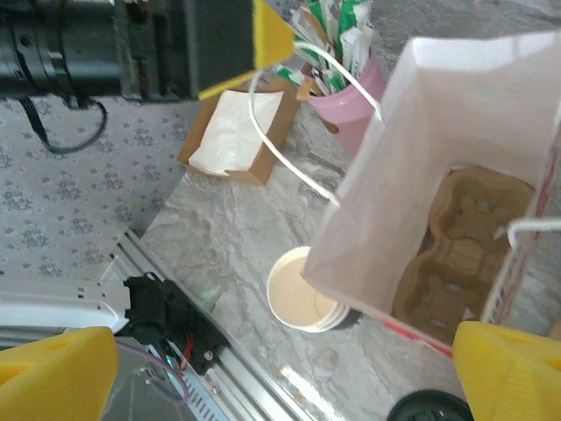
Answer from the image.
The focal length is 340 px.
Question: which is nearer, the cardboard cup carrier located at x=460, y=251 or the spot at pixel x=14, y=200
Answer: The cardboard cup carrier located at x=460, y=251.

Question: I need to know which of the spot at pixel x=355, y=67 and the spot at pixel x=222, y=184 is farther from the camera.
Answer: The spot at pixel x=222, y=184.

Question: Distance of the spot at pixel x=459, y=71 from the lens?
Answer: ~10.9 inches.

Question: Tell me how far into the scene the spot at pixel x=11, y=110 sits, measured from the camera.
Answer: ~22.5 inches.

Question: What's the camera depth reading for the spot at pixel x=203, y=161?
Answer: ~28.5 inches.

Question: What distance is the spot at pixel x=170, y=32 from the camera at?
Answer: ~6.6 inches.

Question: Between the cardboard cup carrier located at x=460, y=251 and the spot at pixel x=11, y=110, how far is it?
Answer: ~28.3 inches.

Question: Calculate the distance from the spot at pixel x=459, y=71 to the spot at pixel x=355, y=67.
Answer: ~6.2 inches.

